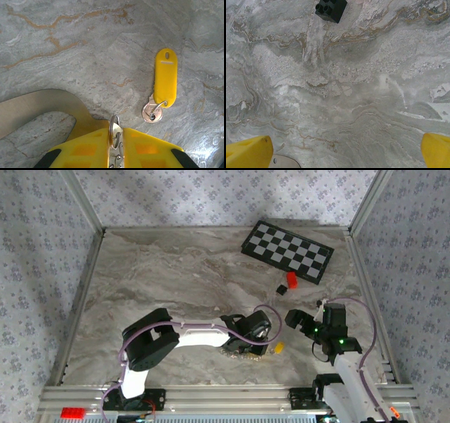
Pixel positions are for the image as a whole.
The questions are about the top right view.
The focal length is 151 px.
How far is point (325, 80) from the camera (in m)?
0.208
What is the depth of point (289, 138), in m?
0.230
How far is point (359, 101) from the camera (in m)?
0.176
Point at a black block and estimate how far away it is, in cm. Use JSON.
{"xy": [331, 5], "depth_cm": 19.7}
